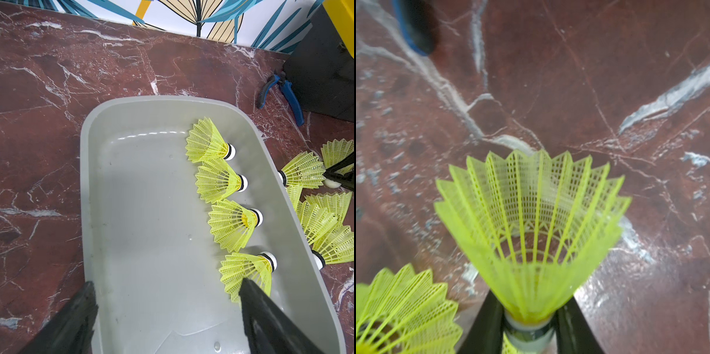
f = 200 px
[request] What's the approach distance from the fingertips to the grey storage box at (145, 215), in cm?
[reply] 15.6 centimetres
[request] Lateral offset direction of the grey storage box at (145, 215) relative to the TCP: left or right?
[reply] Left
